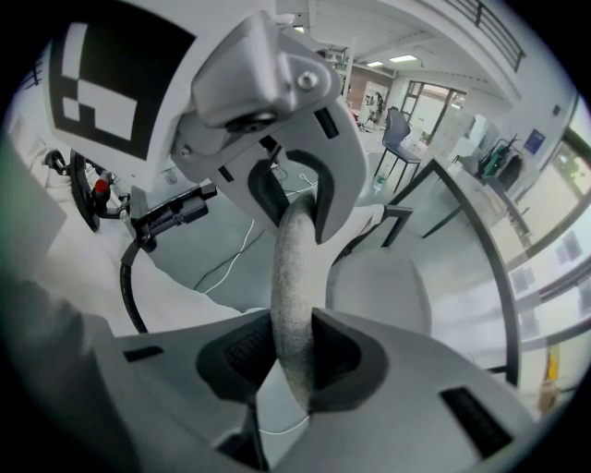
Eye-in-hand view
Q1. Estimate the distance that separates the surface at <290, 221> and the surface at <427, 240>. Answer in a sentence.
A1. The distance of the surface at <290, 221> from the surface at <427, 240> is about 1690 mm.

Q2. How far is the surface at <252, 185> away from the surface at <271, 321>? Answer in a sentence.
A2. Measured point to point, the surface at <252, 185> and the surface at <271, 321> are 90 mm apart.

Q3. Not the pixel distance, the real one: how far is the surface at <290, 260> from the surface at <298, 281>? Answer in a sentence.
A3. The segment joining the surface at <290, 260> and the surface at <298, 281> has a length of 13 mm.

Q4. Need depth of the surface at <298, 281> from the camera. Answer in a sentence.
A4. Judging by eye, the surface at <298, 281> is 72 mm from the camera.

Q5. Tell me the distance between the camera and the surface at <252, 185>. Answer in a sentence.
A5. The distance between the lens and the surface at <252, 185> is 96 mm.

